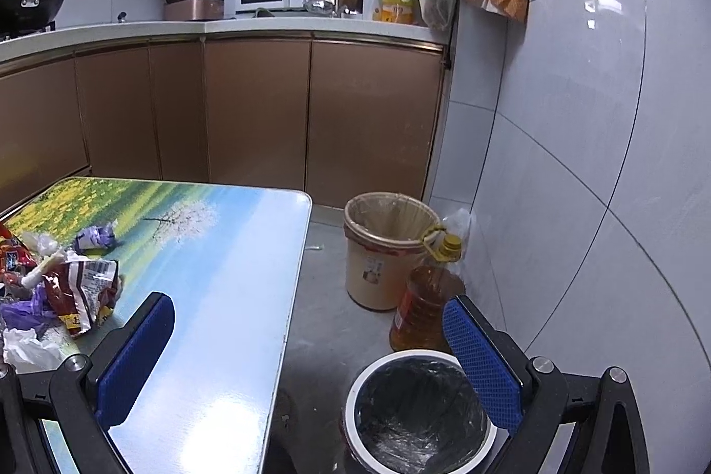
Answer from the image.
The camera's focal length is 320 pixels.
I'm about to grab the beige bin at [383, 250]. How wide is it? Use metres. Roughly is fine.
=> 0.21 metres
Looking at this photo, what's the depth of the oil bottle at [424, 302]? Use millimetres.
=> 650 millimetres
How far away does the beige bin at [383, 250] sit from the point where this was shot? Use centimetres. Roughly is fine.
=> 76 centimetres
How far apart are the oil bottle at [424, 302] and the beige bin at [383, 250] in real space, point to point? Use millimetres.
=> 169 millimetres
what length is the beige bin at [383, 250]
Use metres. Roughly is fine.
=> 0.36 metres
